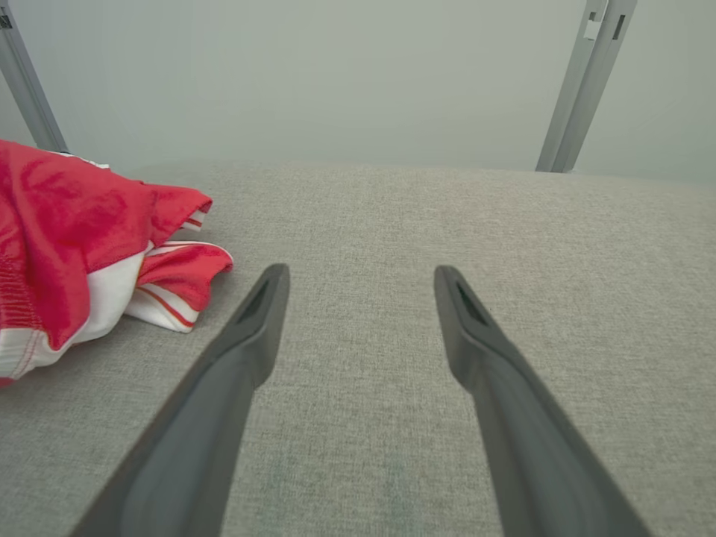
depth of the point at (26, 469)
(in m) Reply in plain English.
The camera is separated from the point at (26, 469) by 0.152 m.
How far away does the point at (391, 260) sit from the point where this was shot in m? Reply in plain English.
The estimated depth of the point at (391, 260) from the camera is 0.256 m.
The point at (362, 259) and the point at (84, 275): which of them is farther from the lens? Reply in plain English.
In terms of distance to the camera, between the point at (362, 259) and the point at (84, 275) the larger belongs to the point at (362, 259).
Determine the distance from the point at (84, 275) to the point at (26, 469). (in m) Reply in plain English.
The estimated distance from the point at (26, 469) to the point at (84, 275) is 0.090 m.
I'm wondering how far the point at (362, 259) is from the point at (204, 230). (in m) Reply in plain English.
The point at (204, 230) and the point at (362, 259) are 0.130 m apart.
